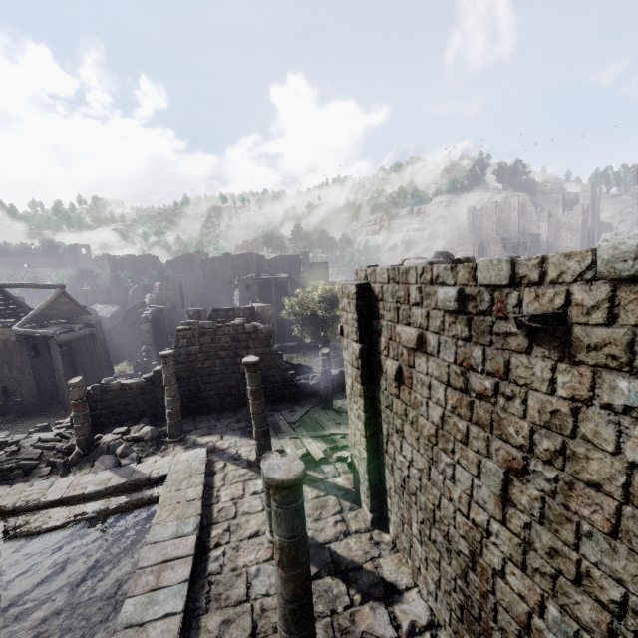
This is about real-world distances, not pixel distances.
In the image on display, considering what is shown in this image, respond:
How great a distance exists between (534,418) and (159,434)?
47.5 feet

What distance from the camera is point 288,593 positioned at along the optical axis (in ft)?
15.3

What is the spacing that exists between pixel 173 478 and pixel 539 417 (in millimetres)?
10964

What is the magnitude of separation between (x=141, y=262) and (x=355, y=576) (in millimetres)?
83846

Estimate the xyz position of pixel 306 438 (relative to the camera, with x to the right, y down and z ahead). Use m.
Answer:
(-0.51, 4.87, 13.04)

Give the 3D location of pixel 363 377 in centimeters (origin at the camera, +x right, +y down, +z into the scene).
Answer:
(111, 146, 797)

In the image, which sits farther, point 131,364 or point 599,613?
point 131,364

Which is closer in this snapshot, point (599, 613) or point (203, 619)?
point (599, 613)

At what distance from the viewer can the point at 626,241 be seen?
2.73 m

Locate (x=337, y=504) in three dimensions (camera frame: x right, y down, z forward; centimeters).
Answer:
(55, 552, 947)

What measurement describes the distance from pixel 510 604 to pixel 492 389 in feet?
9.83

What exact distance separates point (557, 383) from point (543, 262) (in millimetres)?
1349

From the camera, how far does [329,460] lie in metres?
11.9

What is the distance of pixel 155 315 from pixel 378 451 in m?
28.1

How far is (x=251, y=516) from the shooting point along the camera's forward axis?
30.0 ft

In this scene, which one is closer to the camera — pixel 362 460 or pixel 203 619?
pixel 203 619

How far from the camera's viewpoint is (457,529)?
541cm

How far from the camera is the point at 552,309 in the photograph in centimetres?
352

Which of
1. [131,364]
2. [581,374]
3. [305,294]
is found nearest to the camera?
[581,374]

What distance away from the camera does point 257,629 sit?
20.3 feet

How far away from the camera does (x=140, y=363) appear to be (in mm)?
25688

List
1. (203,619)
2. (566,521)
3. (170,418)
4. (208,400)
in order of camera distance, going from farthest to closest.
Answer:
(208,400) > (170,418) > (203,619) > (566,521)

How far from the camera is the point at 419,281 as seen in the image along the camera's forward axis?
5836mm
